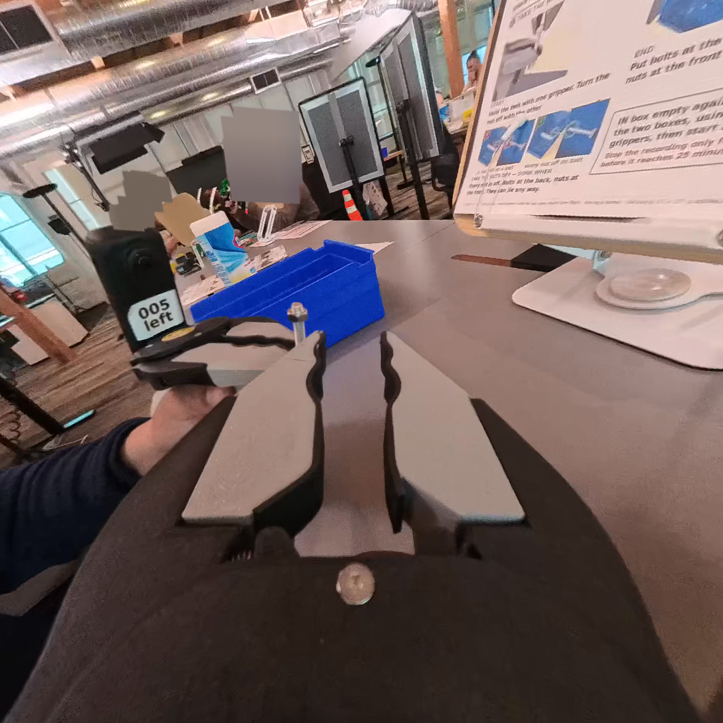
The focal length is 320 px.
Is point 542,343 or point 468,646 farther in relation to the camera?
point 542,343

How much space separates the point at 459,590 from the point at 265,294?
60.2 centimetres

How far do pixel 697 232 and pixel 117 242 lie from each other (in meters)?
0.35

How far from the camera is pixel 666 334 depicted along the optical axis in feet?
0.94

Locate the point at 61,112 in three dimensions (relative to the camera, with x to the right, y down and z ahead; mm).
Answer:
(-3933, -3258, 4102)

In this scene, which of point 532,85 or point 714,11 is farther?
point 532,85

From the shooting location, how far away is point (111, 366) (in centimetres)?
344.4

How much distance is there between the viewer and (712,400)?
0.759 ft

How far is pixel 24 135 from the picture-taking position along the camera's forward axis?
13.778 ft

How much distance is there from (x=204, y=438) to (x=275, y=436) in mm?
17

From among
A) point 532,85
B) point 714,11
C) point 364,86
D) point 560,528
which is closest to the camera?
point 560,528

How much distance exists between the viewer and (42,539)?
30.0 cm

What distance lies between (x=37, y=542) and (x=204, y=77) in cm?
678.8

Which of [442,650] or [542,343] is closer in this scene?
[442,650]

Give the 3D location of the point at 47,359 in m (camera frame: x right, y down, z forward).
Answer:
(-4.745, -0.038, 4.691)

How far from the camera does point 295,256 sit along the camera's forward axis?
59.7cm

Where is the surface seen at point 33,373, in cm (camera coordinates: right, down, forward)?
(-459.3, 15.9, 434.9)

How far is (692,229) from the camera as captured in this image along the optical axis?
0.19 metres

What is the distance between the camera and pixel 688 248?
197 mm

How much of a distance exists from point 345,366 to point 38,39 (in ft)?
15.18

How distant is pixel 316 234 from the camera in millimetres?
1257

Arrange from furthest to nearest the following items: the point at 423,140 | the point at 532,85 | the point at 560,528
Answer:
1. the point at 423,140
2. the point at 532,85
3. the point at 560,528

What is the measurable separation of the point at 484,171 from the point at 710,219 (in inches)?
8.07
